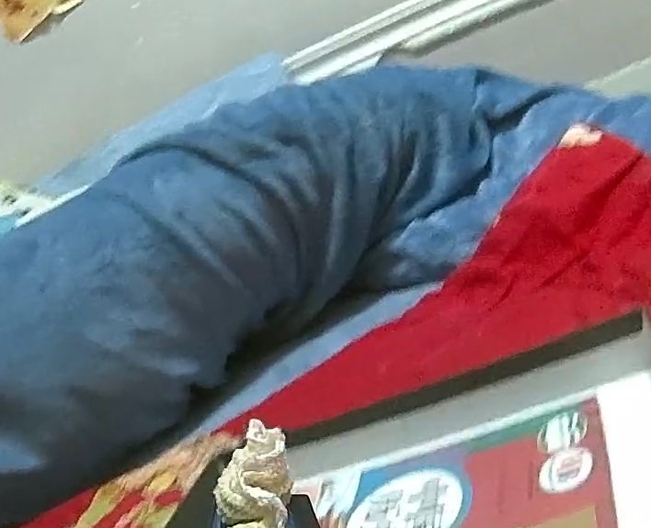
Input: How much more depth does the spot at pixel (372, 311) have than the spot at pixel (466, 265)?
Output: 110 mm more distance.
Input: I'm trying to tell which is farther from the camera, the spot at pixel (336, 269) or the spot at pixel (17, 368).
Output: I'd go with the spot at pixel (336, 269).
Input: Work out which of the spot at pixel (561, 478) and the spot at pixel (405, 239) is closer to the camera.
Output: The spot at pixel (561, 478).
